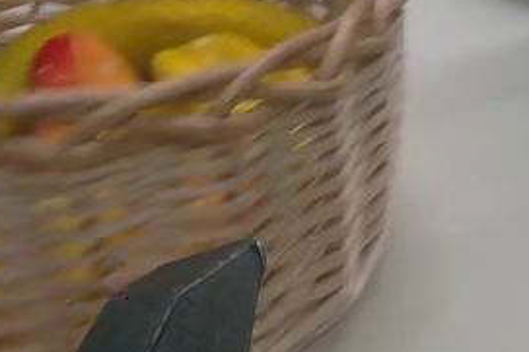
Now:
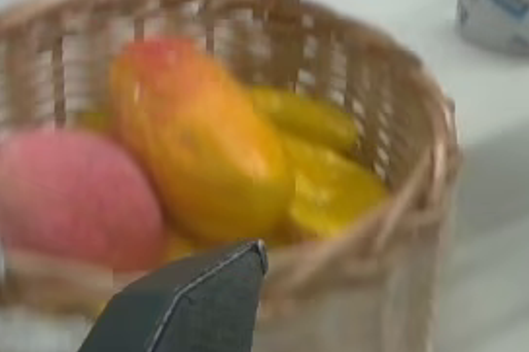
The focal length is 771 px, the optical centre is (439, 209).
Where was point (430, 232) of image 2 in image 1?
[350, 89]
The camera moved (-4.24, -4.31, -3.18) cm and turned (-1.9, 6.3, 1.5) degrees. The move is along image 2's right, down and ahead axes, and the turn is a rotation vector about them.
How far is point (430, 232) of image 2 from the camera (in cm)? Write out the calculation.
In image 1: (350, 89)
Lens distortion: small
Without the rotation = (350, 89) rotated by (1.9, -6.3, -1.5) degrees = (258, 64)
Shift in x = 258 - 430 = -172 px
Pixels from centre = 258 - 439 = -181 px
Depth = (focal length × move right - pixels from centre × move ahead) / shift = (771 × (-4.24) - (-181) × (-3.18)) / (-172) = (-3269.04 - 575.58) / (-172) = -3844.62 / (-172) = 22.4 cm
